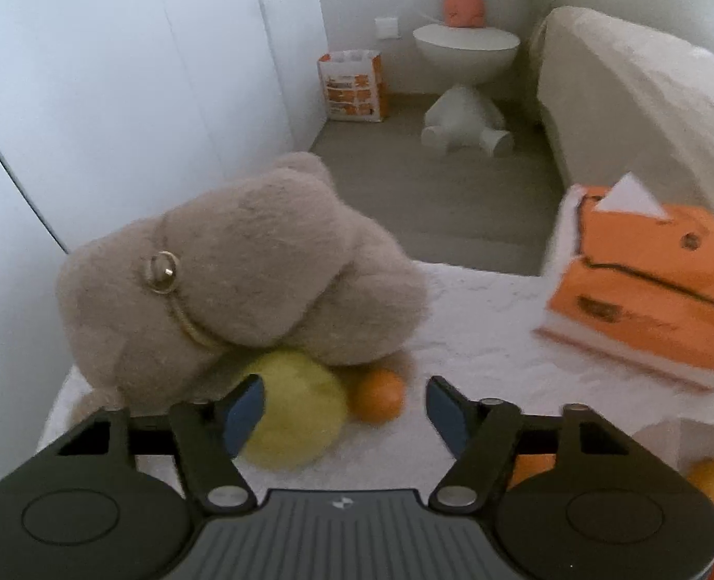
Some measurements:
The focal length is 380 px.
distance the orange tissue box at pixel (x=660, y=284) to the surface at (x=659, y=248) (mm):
19
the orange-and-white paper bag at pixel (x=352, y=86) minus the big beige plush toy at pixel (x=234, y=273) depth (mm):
1122
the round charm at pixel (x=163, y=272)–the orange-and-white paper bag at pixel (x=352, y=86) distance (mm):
1339
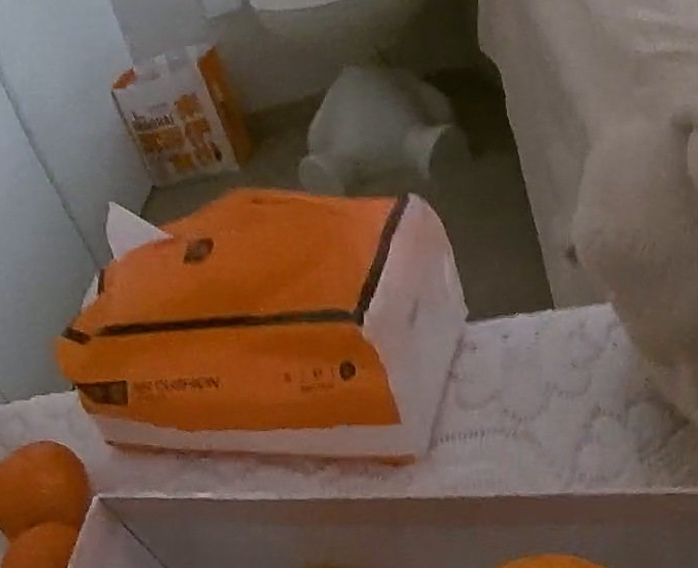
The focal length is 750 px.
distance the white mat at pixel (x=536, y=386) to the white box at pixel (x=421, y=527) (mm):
111
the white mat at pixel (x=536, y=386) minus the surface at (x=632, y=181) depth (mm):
79
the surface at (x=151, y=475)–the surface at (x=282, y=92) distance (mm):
1437
